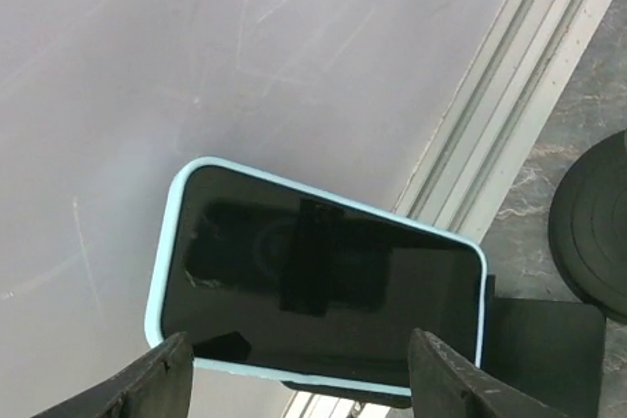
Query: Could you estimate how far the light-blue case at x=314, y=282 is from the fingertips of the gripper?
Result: around 7.0 centimetres
